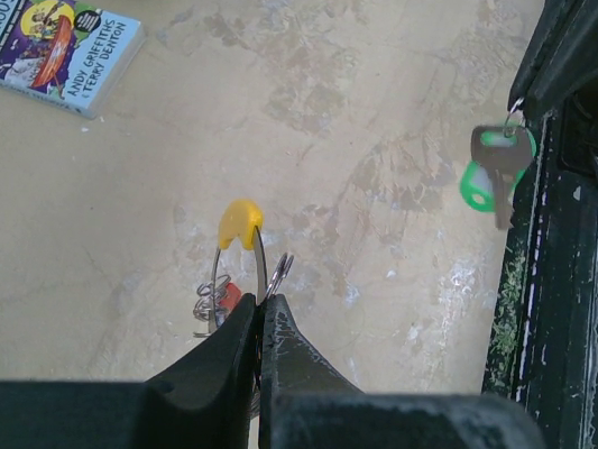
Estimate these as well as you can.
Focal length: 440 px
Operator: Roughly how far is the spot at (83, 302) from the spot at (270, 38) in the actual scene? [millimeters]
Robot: 376 mm
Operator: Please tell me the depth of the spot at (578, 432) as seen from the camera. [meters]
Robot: 0.390 m
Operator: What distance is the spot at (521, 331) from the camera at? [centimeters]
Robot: 42.8 cm
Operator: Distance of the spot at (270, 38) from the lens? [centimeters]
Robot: 54.6 cm
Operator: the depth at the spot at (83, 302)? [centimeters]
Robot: 40.1 cm
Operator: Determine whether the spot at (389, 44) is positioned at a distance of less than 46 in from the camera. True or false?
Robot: true
